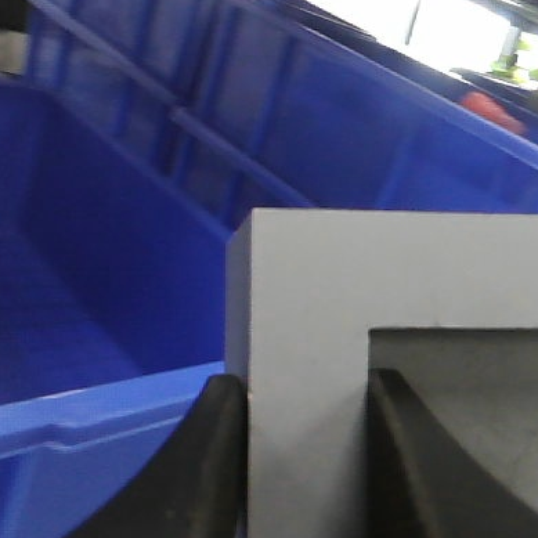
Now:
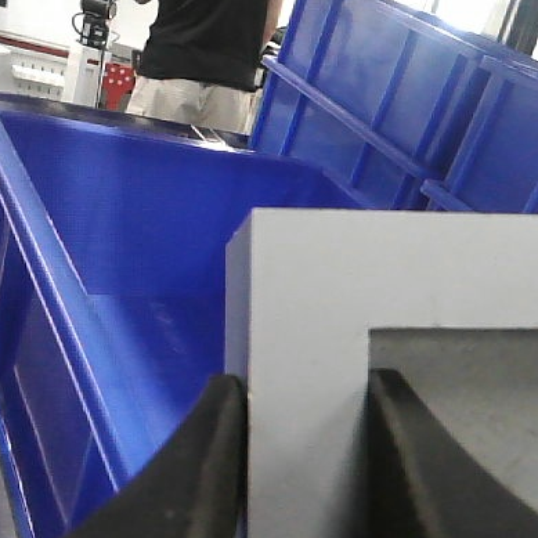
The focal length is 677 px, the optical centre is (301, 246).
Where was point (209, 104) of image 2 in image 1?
[6, 52]
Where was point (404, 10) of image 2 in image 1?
out of view
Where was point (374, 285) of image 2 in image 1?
moved
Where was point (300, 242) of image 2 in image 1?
moved
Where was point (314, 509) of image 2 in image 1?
moved
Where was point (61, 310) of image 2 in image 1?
out of view
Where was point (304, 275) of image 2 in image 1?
moved
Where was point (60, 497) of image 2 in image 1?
out of view
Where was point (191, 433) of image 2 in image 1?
on the gripper
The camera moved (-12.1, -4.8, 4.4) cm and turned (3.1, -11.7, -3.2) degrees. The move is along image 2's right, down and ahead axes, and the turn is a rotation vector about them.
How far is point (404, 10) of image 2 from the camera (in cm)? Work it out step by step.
Same point in image 1: out of view, so can't triangulate
Depth by eye ≈ 85.8 cm
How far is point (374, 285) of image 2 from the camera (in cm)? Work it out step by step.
Same point in image 1: it moved, so can't triangulate
Depth by eye ≈ 10.7 cm
